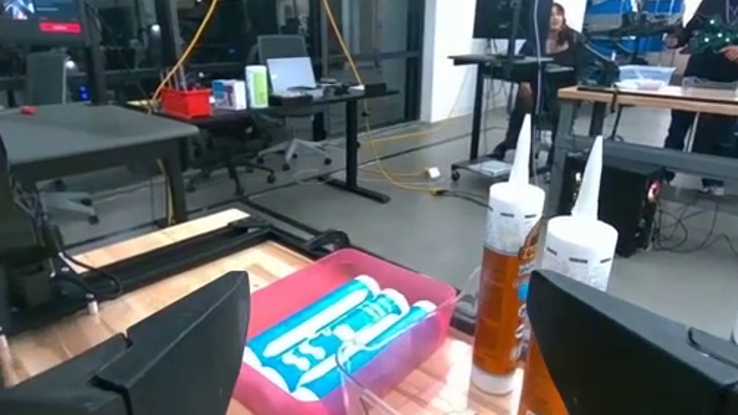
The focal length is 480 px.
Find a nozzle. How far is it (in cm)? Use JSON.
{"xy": [587, 200], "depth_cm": 35.5}
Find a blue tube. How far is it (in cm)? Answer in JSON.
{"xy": [319, 387], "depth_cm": 45.7}
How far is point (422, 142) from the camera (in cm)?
494.8
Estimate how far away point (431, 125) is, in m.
5.465
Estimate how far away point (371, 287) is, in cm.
62.9
